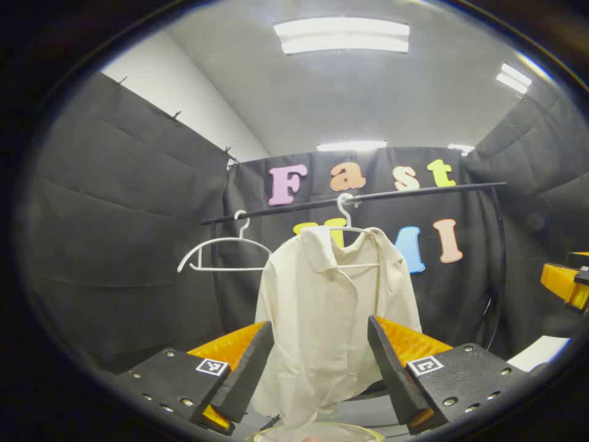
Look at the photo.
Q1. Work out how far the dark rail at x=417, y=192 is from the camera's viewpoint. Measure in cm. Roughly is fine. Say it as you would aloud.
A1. Forty-two centimetres.

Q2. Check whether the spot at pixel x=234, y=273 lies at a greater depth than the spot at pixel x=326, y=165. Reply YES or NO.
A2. NO.

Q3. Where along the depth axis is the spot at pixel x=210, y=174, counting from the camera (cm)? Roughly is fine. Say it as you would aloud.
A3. One hundred thirty centimetres.

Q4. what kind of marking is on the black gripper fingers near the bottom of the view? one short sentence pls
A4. Each one has a square black and white fiducial-style tag on it.

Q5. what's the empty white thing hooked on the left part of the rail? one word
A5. Hanger

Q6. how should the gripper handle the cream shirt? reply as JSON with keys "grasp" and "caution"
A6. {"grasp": "pinch the fabric gently near the shoulder or collar", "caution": "don't yank it, the hanger could come off the rail"}

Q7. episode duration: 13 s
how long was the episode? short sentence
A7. The episode lasted 13 s.

